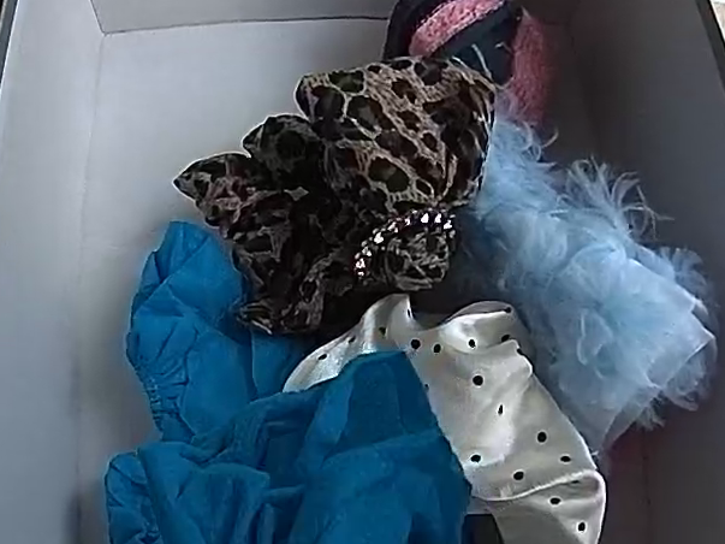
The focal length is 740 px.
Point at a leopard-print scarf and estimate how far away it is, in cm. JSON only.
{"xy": [349, 182], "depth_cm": 20.3}
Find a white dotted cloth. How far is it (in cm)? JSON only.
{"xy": [507, 424], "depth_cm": 18.7}
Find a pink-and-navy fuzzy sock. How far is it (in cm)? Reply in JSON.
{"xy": [482, 36], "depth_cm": 22.8}
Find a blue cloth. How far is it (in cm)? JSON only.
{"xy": [289, 491], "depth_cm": 9.5}
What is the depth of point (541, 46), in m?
0.24
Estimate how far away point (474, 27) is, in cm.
22.4
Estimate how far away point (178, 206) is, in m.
0.26
